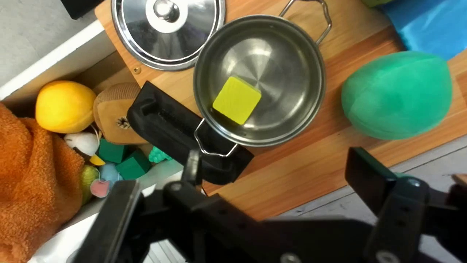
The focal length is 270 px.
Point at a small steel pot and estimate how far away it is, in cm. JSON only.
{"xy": [288, 84], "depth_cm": 24.5}
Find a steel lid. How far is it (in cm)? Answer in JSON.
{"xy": [186, 40], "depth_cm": 24.5}
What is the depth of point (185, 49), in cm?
24.7
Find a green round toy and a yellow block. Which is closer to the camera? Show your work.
Green round toy: at (397, 95), depth: about 19.3 cm
Yellow block: at (237, 100), depth: about 22.9 cm
Depths: 19.3 < 22.9
Closer to the camera: green round toy
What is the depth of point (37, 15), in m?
0.83
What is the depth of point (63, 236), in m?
0.31
